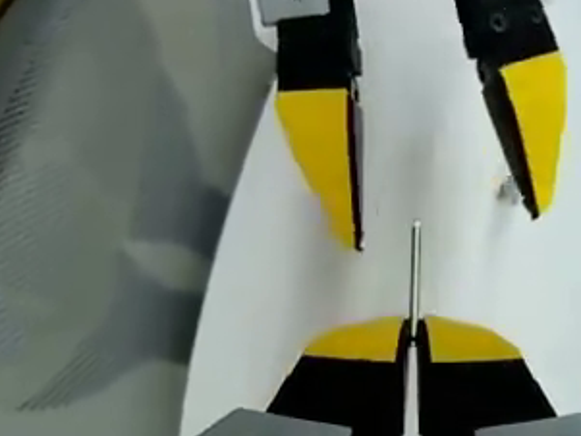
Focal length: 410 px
1. What is the range offset of pixel (136, 396) behind pixel (518, 145)? (Unit: inches) Format: JSON
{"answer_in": 5.4}
2. Which would the camera see as farther away: pixel (193, 396) or pixel (402, 14)? Format: JSON
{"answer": "pixel (402, 14)"}
3. If you measured from the camera, how much farther would pixel (425, 199) be than pixel (520, 168)? (Unit: inches) Format: JSON
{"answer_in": 5.2}
